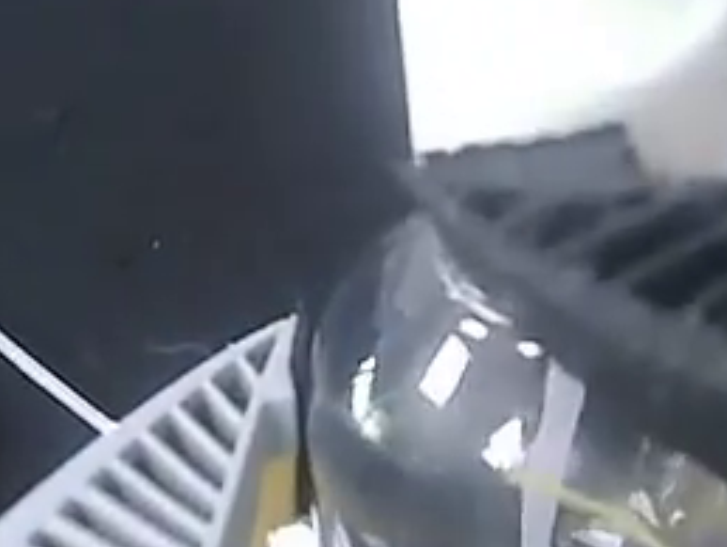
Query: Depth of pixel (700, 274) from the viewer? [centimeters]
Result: It's about 8.9cm away.
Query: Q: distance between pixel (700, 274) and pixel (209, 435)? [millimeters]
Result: It's about 49mm.
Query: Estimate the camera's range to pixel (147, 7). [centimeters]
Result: 39.1cm from the camera.
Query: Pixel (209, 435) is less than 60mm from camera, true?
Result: Nope.
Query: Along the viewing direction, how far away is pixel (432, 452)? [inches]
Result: Roughly 4.4in from the viewpoint.
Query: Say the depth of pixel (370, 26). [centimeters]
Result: That's 36.9cm.
